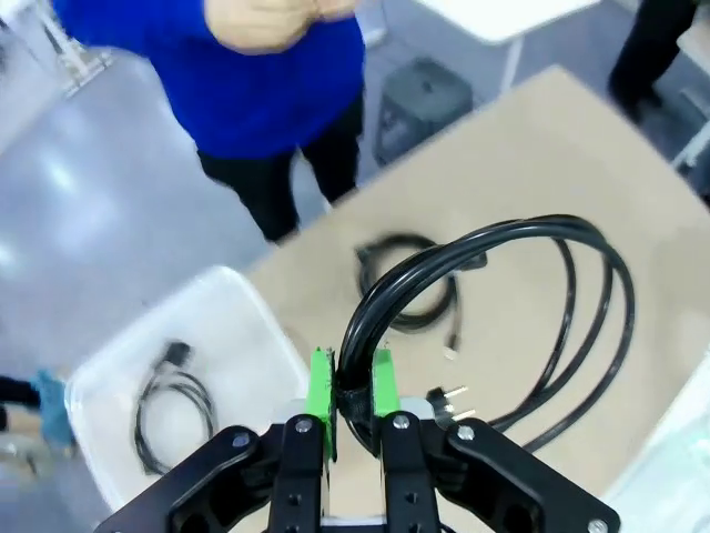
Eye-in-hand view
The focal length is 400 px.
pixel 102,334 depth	1.57 meters
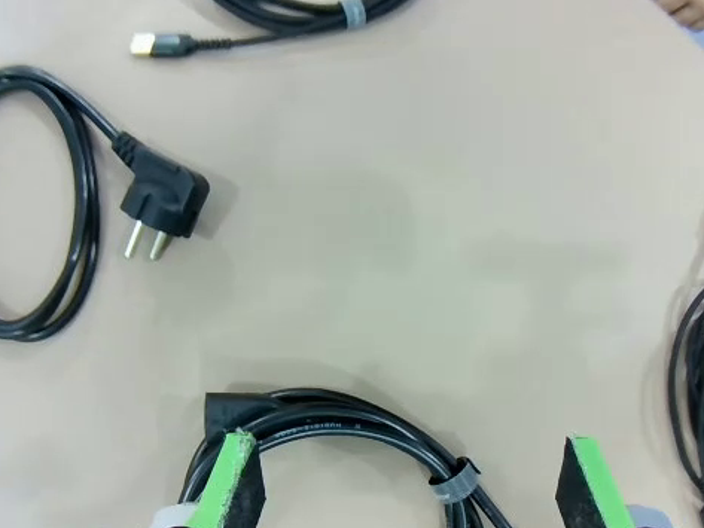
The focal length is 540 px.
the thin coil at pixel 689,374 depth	0.26 meters
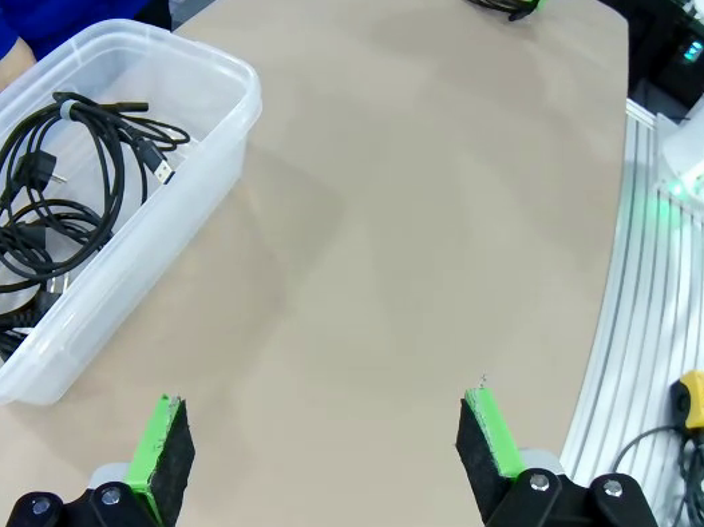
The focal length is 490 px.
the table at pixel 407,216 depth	0.47 meters
